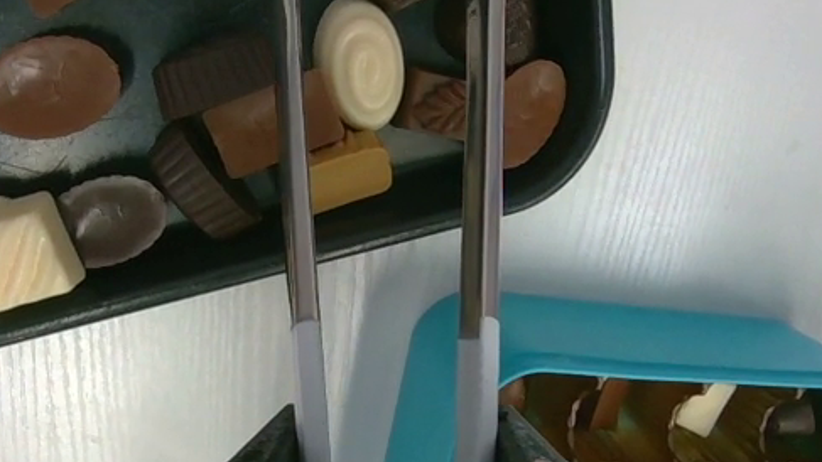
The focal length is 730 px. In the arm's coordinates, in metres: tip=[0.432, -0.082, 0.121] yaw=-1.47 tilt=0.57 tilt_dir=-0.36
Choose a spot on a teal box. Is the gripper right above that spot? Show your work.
Teal box: pixel (562, 336)
Going straight down, the gripper lands at: (313, 268)
Gap right in the image ≈ 0.075 m
Gap up in the image ≈ -0.020 m
Image right, in the arm's axes = (cos(yaw), sin(yaw)) = (cos(-1.47), sin(-1.47)) = (0.101, -0.995)
Image up, in the arm's axes = (-sin(yaw), cos(yaw)) = (0.995, 0.101)
Move = gap right · image right + gap up · image up = 0.075 · (0.101, -0.995) + (-0.020) · (0.995, 0.101) = (-0.012, -0.077) m
Target = tip + move = (0.432, -0.082) + (-0.012, -0.077) = (0.420, -0.159) m
Length of the move = √((-0.012)² + (-0.077)²) = 0.078 m
Lined up (within 0.02 m)? 0.078 ≥ 0.02, so no
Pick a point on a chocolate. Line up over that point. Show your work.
Chocolate: pixel (46, 91)
Going straight down, the gripper lands at: (313, 268)
Gap right in the image ≈ -0.069 m
Gap up in the image ≈ 0.060 m
Image right, in the arm's axes = (cos(yaw), sin(yaw)) = (cos(-1.47), sin(-1.47)) = (0.101, -0.995)
Image up, in the arm's axes = (-sin(yaw), cos(yaw)) = (0.995, 0.101)
Move = gap right · image right + gap up · image up = -0.069 · (0.101, -0.995) + 0.060 · (0.995, 0.101) = (0.053, 0.075) m
Target = tip + move = (0.432, -0.082) + (0.053, 0.075) = (0.485, -0.007) m
Length of the move = √(0.053² + 0.075²) = 0.092 m
Already lined up (within 0.02 m)? 0.092 ≥ 0.02, so no
